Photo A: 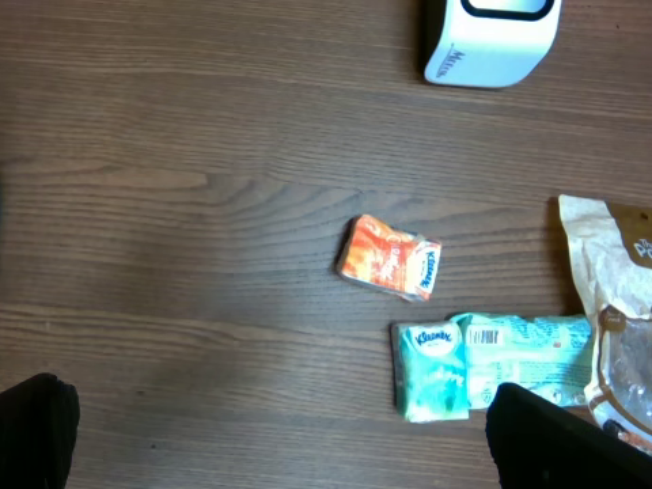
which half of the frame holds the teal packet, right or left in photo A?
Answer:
right
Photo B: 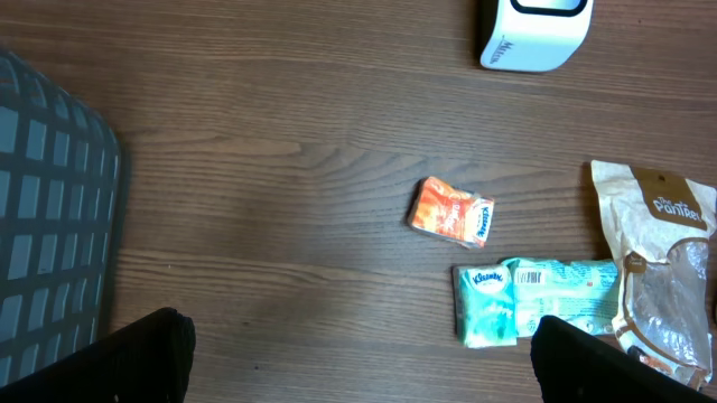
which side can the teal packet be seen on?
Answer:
right
